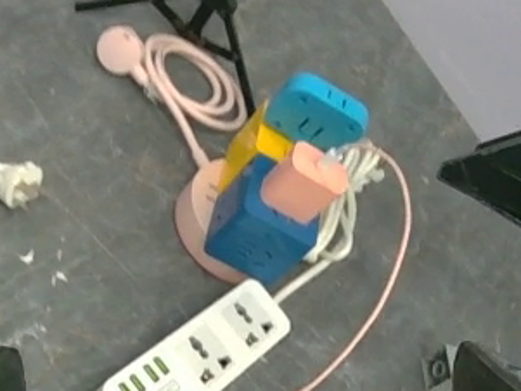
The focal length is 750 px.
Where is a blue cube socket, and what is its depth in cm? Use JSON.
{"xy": [260, 243], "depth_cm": 51.9}
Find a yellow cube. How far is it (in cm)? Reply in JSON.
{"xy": [260, 141], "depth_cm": 53.9}
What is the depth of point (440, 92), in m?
0.901
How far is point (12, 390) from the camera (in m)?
0.141
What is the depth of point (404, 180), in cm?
69.3
